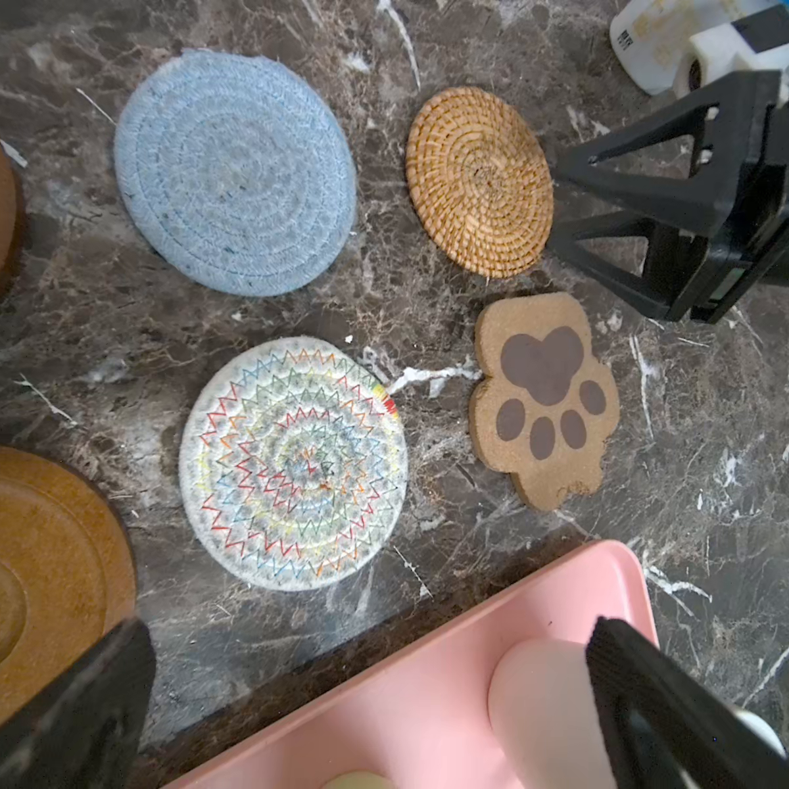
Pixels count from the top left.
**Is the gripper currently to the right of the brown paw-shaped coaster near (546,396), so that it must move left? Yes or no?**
No.

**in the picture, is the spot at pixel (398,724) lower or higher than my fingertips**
Lower.

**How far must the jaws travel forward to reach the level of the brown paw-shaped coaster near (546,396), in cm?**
17.6 cm.

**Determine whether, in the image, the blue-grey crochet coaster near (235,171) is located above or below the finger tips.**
Above.

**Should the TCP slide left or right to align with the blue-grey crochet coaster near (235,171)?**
Left.

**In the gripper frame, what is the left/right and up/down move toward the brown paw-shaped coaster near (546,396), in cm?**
10.6 cm to the right, 3.4 cm down.

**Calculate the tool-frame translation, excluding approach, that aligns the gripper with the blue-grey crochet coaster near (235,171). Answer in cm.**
6.1 cm to the left, 8.2 cm up.

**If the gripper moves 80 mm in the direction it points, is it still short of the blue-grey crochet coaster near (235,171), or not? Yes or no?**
Yes.

